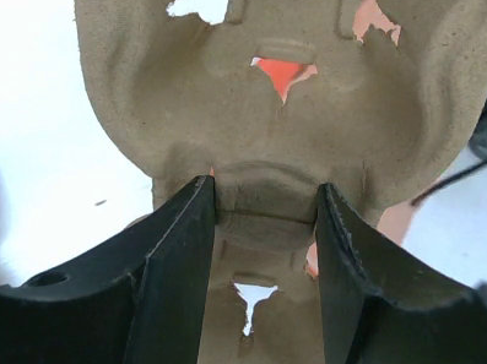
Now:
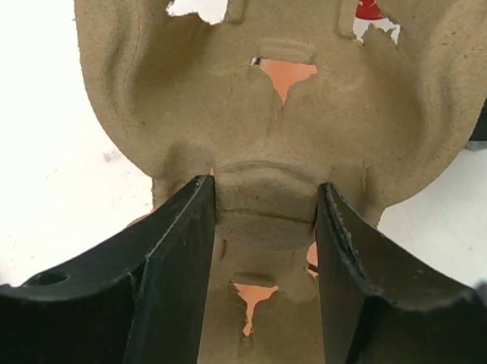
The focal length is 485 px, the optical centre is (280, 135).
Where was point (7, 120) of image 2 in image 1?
[39, 27]
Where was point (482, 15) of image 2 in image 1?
moved
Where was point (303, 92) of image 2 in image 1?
moved
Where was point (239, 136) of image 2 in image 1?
moved
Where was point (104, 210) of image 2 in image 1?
hidden
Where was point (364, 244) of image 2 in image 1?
on the gripper
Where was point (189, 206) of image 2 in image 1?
on the gripper
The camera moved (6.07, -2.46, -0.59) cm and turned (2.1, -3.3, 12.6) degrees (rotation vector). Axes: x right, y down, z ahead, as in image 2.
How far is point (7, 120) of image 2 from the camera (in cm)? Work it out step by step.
Same point in image 1: (39, 27)
Lens distortion: small
With the camera's turn undone = (39, 27) rotated by (-2.1, 3.3, -12.6) degrees = (59, 98)
Parallax in x = 59 - 7 = 52 px
Pixels from centre = 59 - 280 = -221 px
Depth = (focal length · move right - pixels from centre · move ahead) / parallax = (485 · 6.07 - (-221) · (-0.59)) / 52 = (2943.95 - 130.39) / 52 = 2813.56 / 52 = 54.1 cm
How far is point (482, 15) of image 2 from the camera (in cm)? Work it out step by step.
Same point in image 1: it moved, so can't triangulate
Depth by eye ≈ 11.3 cm
